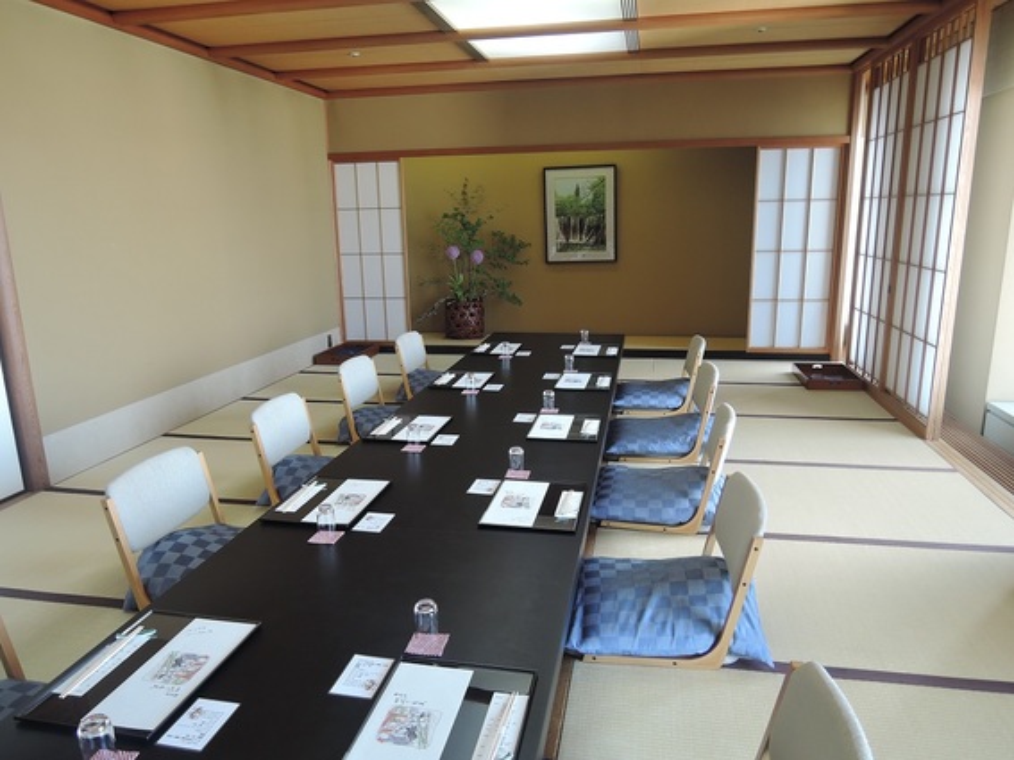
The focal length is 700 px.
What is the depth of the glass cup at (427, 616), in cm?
165.3
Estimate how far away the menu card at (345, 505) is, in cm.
243.4
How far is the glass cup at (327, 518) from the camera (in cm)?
223.3
